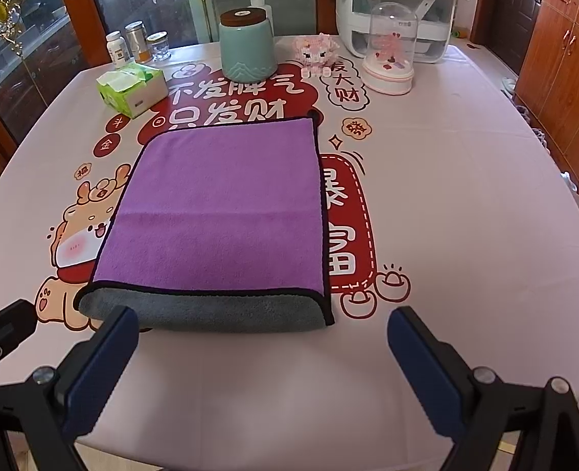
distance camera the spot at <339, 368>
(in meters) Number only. 0.290
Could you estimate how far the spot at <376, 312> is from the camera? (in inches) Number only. 12.6
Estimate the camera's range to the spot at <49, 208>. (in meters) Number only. 0.408
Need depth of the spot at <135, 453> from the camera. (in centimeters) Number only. 23.6
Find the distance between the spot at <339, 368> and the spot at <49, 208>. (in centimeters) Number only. 49.6
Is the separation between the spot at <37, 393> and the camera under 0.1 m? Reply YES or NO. YES
